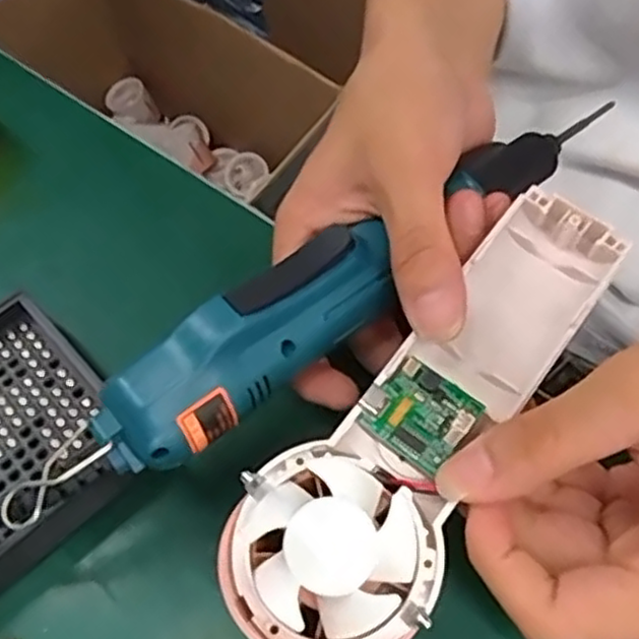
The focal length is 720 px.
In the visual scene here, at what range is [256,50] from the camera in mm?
1114

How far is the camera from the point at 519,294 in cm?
25.7

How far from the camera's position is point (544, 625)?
195mm

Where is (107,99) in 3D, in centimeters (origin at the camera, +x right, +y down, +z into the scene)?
(-32.3, -33.6, 108.6)

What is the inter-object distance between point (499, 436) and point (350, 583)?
60 mm

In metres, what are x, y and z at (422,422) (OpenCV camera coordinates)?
(0.032, 0.032, 0.230)

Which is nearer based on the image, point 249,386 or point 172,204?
point 249,386

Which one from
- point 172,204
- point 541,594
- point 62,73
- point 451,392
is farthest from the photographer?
point 62,73

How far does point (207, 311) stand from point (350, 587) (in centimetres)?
9.3

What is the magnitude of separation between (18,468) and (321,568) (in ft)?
0.415

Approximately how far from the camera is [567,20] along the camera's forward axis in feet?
1.084

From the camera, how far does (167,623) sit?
0.801 feet

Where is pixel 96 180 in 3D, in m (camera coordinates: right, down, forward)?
(-0.109, -0.068, 0.349)

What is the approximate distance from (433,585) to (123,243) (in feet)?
0.686

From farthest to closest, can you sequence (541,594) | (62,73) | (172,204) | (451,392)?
(62,73)
(172,204)
(451,392)
(541,594)

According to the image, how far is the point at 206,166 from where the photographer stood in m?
1.023

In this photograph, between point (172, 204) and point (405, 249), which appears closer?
point (405, 249)

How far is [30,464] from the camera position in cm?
26.5

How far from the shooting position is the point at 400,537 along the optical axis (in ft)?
0.695

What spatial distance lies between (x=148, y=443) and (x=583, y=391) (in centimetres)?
13.0

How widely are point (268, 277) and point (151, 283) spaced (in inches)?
4.39

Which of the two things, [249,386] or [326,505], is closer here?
[326,505]

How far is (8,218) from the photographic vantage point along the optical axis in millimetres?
338
